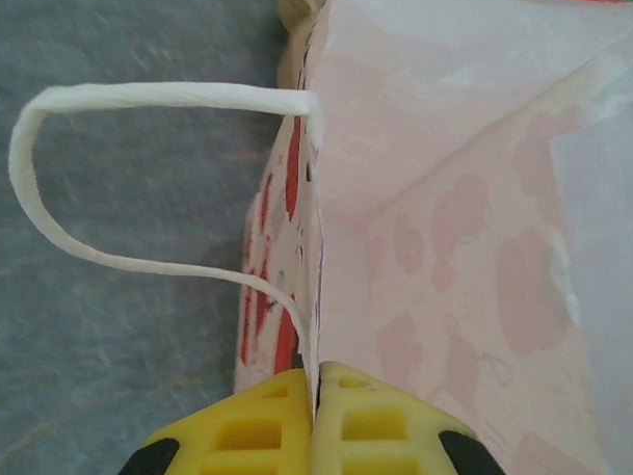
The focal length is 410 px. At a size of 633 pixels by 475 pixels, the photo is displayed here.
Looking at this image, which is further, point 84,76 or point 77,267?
point 84,76

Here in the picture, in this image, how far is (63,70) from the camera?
350 mm

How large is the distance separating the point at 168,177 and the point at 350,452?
343mm

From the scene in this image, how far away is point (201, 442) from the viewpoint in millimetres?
61

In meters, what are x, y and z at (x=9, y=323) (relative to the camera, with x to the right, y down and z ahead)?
(-0.223, 0.063, 0.294)

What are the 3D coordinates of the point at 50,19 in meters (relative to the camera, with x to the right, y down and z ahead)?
(-0.235, -0.193, 0.356)

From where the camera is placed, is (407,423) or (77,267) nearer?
(407,423)

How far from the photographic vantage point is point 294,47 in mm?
343

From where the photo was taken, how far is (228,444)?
0.07 meters

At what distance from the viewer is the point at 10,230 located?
1.009 feet

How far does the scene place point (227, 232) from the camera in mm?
370

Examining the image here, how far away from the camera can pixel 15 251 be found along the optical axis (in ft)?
1.00

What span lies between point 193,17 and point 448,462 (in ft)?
1.50

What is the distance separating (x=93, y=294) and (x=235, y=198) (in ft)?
0.47

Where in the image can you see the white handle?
(27,188)

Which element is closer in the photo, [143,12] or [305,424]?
[305,424]

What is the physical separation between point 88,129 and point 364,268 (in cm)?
26.3

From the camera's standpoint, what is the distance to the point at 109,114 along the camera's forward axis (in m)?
0.35
